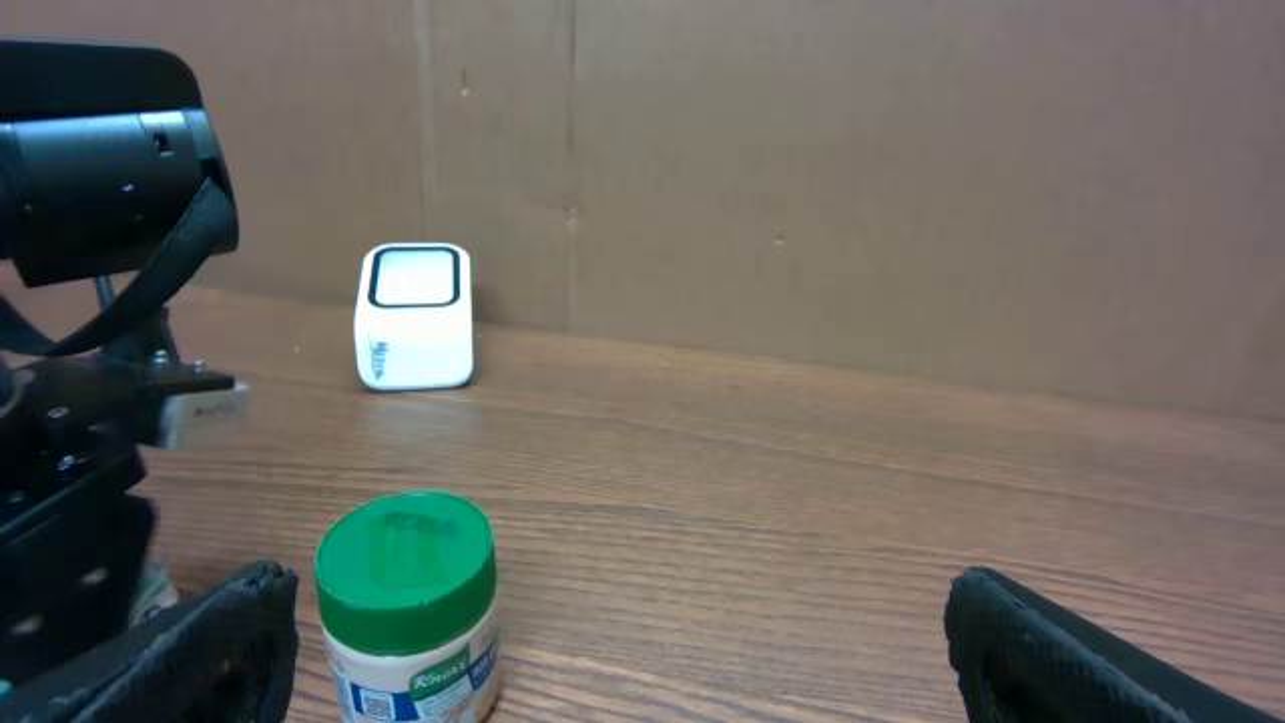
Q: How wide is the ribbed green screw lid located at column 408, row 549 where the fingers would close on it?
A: 6.3 centimetres.
